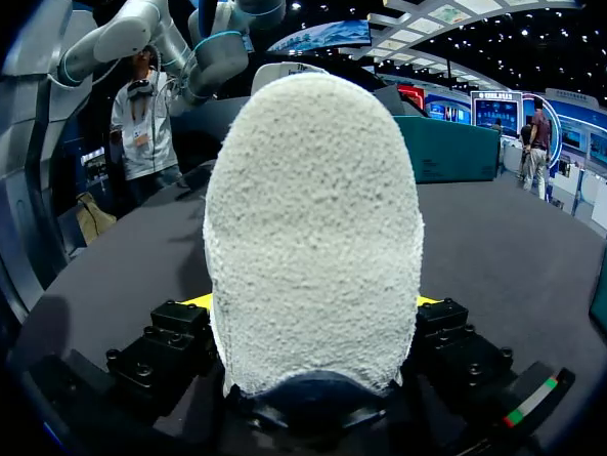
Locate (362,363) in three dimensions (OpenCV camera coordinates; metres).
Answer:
(0.017, 0.041, 0.055)

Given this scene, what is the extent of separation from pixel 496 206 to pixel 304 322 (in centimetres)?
41.6

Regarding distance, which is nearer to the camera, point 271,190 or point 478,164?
point 271,190

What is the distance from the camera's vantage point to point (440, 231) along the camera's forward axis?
0.748 ft

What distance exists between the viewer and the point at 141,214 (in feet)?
1.11

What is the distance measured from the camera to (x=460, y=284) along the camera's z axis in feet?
0.48

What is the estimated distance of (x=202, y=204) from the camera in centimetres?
36.2

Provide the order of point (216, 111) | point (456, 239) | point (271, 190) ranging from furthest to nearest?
point (216, 111) → point (456, 239) → point (271, 190)

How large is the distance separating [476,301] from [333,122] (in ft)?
0.56

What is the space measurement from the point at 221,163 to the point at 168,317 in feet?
0.20

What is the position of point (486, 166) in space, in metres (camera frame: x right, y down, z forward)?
(0.476, -0.150, 0.398)

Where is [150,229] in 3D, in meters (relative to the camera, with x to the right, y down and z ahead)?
(-0.239, 0.006, 0.280)

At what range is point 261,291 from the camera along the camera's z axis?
55 millimetres

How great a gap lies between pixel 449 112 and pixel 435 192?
283.55 inches

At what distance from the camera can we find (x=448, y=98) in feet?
15.87

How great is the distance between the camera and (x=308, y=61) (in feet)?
6.77

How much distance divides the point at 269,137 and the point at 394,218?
4.0 centimetres

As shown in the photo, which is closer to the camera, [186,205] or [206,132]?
[186,205]

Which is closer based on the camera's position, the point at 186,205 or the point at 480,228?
the point at 480,228

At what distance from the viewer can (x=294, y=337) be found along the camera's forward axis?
54mm

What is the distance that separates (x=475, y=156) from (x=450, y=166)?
0.305 ft

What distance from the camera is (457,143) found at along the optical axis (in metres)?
0.36

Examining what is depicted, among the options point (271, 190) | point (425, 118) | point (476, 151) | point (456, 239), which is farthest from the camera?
point (476, 151)
